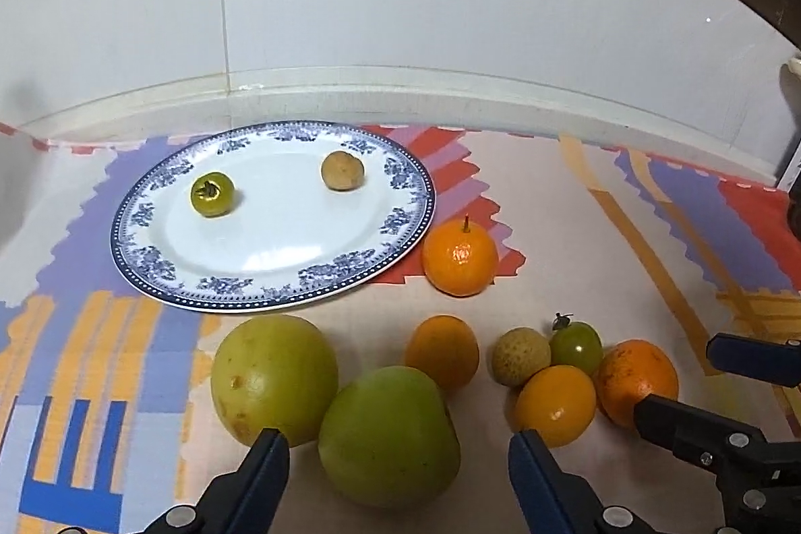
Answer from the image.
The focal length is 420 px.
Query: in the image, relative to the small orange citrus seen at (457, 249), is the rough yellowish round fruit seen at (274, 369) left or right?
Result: left
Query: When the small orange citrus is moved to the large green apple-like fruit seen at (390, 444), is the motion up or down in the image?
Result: down
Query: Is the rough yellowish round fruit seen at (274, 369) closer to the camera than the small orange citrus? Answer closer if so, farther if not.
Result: closer
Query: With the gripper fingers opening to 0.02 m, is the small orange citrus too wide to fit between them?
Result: yes
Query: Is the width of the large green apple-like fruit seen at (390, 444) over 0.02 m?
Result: yes
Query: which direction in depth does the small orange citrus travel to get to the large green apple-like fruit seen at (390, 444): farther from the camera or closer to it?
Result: closer
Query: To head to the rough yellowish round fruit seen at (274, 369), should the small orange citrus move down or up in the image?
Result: down
